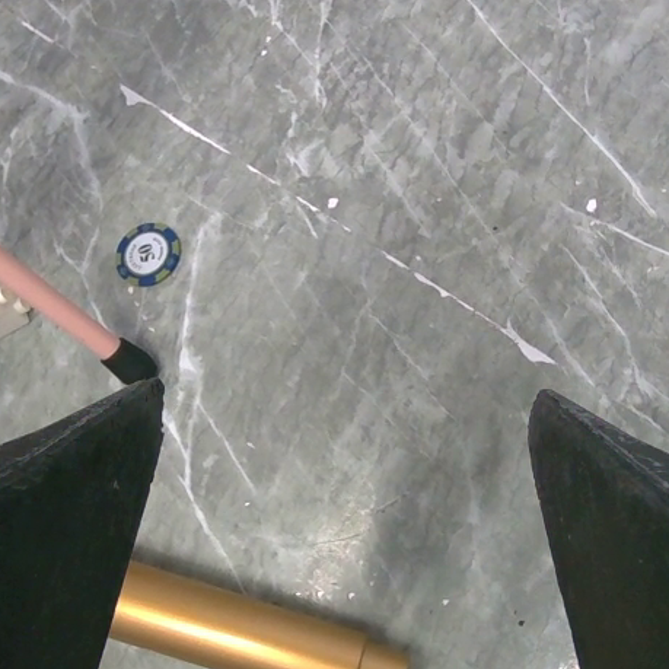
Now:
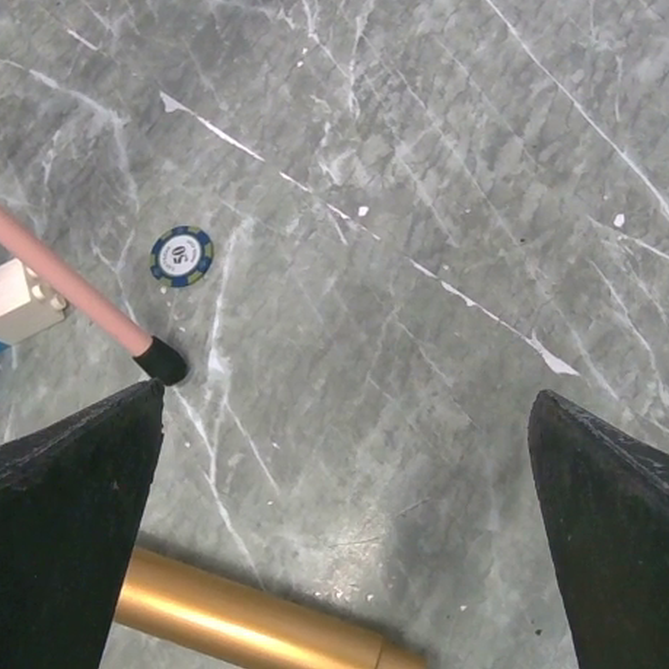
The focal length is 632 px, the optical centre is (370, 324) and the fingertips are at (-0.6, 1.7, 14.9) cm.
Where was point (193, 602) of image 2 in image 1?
[172, 609]
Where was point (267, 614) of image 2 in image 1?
[248, 618]
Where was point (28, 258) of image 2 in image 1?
out of view
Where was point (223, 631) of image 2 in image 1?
[204, 637]
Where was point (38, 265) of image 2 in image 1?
out of view
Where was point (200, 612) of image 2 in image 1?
[179, 619]
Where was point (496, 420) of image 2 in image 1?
[473, 411]
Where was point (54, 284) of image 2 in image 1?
[15, 288]
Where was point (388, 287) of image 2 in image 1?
[360, 280]
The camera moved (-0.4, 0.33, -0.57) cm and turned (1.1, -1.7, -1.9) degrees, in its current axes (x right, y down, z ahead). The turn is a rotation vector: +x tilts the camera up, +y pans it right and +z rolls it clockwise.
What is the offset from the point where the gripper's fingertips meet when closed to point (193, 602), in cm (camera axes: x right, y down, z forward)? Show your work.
In image 1: (172, 609)
Lens distortion: small
Without the rotation = (172, 609) rotated by (-1.1, 1.7, 1.9) degrees = (181, 615)
Parallax in y = 615 - 602 = 13 px
Pixels from centre = 615 - 324 = 291 px
Depth = (focal length * move down - pixels from centre * move ahead) / parallax = (632 * 0.33 - 291 * (-0.57)) / 13 = (208.56 - (-165.87)) / 13 = 374.43 / 13 = 28.8 cm
Right of the camera = (x - centre x) * depth / focal length = (193 - 370) * 28.8 / 632 = -8.1 cm
Down from the camera = (y - centre y) * depth / focal length = (602 - 324) * 28.8 / 632 = 12.7 cm
Offset = (right, down, depth) - fingertips = (-8.1, 12.7, 28.8) - (-0.6, 1.7, 14.9) = (-7.5, 11.0, 13.9) cm
Is that point where the fingertips would close? no
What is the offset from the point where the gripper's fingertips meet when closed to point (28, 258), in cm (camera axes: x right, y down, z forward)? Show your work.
In image 1: out of view, so can't triangulate
Depth by eye: about 29.7 cm
Right of the camera = (x - centre x) * depth / focal length = (28 - 370) * 29.7 / 632 = -16.1 cm
Down from the camera = (y - centre y) * depth / focal length = (258 - 324) * 29.7 / 632 = -3.1 cm
Offset = (right, down, depth) - fingertips = (-16.1, -3.1, 29.7) - (-0.6, 1.7, 14.9) = (-15.5, -4.8, 14.8) cm
Is that point where the fingertips would close? no
